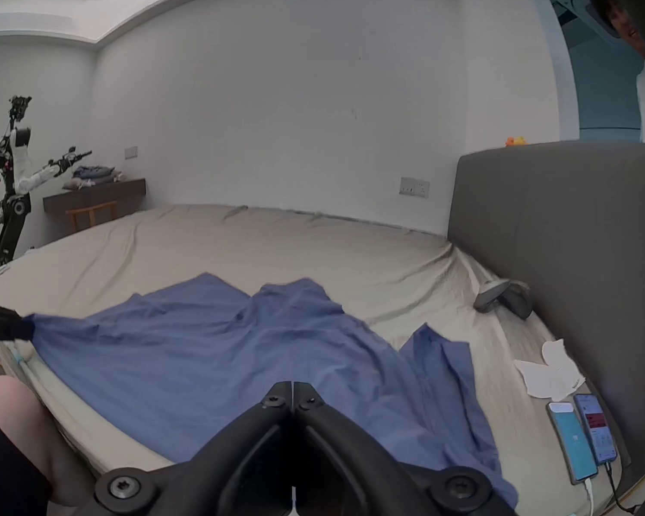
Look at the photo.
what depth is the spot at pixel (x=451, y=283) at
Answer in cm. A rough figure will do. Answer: 67 cm or so.
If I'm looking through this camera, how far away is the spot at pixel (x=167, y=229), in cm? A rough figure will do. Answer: Roughly 96 cm.
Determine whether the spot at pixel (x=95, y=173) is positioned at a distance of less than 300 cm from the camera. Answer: yes
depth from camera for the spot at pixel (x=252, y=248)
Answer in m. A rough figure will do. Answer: I'd estimate 0.79 m.
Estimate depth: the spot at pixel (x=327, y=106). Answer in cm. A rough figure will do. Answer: Looks like 129 cm.
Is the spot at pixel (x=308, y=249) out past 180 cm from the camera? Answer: no
